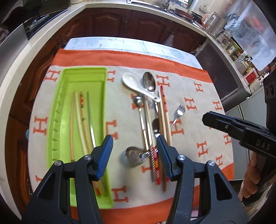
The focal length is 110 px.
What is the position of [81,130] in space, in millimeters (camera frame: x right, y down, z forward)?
(-111, 44, 200)

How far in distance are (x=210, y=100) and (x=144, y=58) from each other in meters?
0.304

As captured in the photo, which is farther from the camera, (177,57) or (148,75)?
(177,57)

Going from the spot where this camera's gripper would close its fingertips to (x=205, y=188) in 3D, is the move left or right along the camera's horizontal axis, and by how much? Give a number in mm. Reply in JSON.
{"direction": "right", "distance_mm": 49}

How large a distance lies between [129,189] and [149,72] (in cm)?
28.9

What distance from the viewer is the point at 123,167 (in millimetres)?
191

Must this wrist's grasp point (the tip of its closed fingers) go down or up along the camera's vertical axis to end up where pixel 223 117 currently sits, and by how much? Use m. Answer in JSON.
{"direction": "up", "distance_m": 0.025}

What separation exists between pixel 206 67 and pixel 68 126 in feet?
3.631

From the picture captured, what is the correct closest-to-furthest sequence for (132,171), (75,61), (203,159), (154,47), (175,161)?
(175,161) < (132,171) < (203,159) < (75,61) < (154,47)

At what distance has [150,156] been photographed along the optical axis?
0.212m

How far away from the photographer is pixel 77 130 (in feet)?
0.654

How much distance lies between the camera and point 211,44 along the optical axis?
2.214 feet

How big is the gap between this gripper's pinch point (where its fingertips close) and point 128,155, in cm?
7.7

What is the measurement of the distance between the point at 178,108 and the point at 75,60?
0.340m

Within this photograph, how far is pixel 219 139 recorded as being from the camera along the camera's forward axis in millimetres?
281

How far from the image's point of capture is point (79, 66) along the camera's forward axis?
0.267 meters

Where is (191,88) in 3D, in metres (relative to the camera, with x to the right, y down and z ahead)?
(0.208, -0.077, 0.347)

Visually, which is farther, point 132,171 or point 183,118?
point 183,118

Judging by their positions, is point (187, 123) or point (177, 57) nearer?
point (187, 123)

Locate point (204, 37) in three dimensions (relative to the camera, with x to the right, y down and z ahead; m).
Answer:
(0.695, -0.726, 0.727)

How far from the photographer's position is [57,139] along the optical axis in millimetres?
172

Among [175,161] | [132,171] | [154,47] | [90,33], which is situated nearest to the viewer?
[175,161]

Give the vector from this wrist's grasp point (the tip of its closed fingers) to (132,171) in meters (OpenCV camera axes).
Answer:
(-0.004, 0.092, 0.060)

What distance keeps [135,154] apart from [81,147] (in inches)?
4.27

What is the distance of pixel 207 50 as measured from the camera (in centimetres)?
75.3

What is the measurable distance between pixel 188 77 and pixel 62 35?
0.609 meters

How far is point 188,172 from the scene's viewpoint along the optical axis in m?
0.058
